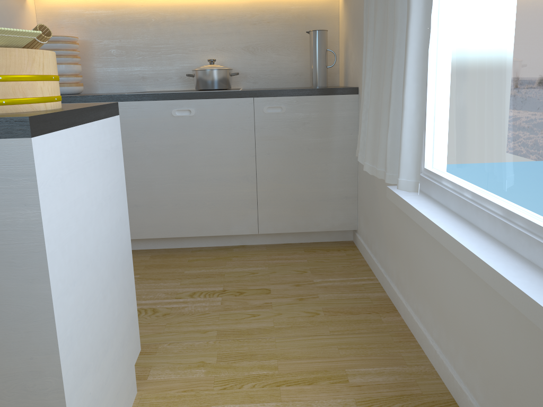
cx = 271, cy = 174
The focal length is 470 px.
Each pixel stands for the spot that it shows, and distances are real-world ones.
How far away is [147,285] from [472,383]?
5.19 feet

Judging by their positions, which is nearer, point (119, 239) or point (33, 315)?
point (33, 315)

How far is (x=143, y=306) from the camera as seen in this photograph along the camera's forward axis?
215 centimetres

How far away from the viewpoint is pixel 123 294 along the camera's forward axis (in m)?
1.44

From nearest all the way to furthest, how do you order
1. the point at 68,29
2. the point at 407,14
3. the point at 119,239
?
1. the point at 119,239
2. the point at 407,14
3. the point at 68,29

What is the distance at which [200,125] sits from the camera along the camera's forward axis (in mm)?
2676

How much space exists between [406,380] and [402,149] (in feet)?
2.56

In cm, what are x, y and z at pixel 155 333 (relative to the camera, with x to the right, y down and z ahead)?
(-48, 65, 192)

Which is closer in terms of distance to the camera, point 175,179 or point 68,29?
point 175,179

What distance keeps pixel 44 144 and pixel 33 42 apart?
272 millimetres

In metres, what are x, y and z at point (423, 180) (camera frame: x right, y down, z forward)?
(0.61, 0.03, 1.87)

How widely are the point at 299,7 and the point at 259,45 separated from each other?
0.37 metres

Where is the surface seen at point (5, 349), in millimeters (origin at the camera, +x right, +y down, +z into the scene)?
(-545, 359, 959)

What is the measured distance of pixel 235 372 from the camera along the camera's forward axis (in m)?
1.65

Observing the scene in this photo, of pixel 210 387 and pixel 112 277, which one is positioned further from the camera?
pixel 210 387

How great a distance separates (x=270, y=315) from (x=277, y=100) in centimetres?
121

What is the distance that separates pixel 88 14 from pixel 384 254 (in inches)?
95.0

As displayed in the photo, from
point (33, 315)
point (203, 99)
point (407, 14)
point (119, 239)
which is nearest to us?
point (33, 315)

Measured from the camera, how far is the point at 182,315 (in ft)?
6.76

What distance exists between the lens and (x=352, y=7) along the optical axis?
2759 mm

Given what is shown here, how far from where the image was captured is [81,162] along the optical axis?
1.13 m

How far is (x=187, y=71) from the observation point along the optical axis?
3.19 m

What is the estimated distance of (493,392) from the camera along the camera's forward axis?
1.25m
